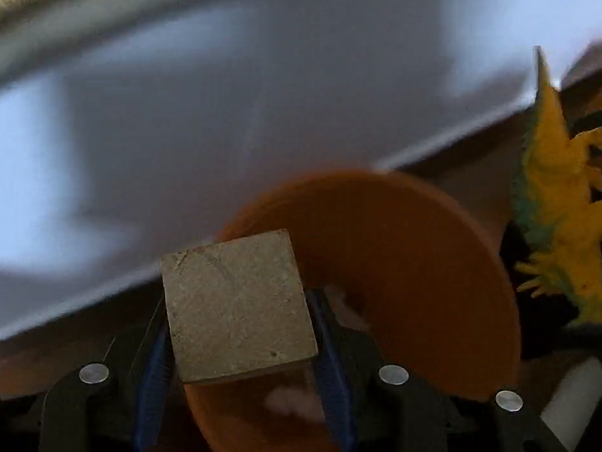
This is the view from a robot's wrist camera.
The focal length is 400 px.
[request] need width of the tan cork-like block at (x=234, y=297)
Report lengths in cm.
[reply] about 3.8 cm
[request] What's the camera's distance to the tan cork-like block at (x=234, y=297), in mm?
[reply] about 106 mm
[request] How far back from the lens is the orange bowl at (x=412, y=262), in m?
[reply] about 0.347 m
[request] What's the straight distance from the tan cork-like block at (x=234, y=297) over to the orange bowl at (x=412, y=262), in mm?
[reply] about 290 mm
